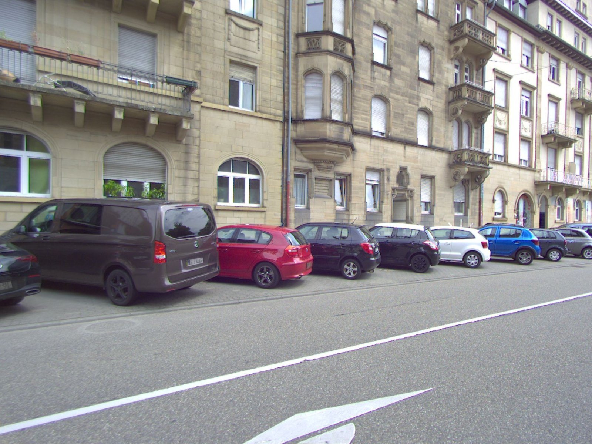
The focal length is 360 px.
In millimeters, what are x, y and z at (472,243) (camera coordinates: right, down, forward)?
(6577, 774, 13408)

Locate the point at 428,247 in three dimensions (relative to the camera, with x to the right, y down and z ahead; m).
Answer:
(4.30, 0.79, 11.75)

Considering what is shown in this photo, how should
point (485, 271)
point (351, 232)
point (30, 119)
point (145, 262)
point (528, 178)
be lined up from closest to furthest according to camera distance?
1. point (145, 262)
2. point (351, 232)
3. point (30, 119)
4. point (485, 271)
5. point (528, 178)

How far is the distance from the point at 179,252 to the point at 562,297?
26.0 feet

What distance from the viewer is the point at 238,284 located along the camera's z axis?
841 cm

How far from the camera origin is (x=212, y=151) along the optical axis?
1401cm

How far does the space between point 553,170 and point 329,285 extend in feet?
98.2

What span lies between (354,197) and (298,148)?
12.5 feet

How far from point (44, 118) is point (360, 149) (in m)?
12.8

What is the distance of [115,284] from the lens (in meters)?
6.74

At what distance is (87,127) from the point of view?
11439mm

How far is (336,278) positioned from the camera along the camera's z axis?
9607mm

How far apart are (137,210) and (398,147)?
52.2 feet

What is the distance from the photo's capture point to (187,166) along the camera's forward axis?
13079 mm

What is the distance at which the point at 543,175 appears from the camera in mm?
26806

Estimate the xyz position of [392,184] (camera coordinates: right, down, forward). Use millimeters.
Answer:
(5153, -1939, 19408)

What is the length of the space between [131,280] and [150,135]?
24.1 feet

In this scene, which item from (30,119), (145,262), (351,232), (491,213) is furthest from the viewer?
(491,213)

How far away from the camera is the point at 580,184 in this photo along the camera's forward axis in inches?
1233

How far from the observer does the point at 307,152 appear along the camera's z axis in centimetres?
1614

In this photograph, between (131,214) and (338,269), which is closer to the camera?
(131,214)

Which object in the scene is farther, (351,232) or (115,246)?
(351,232)

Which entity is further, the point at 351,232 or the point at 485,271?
the point at 485,271
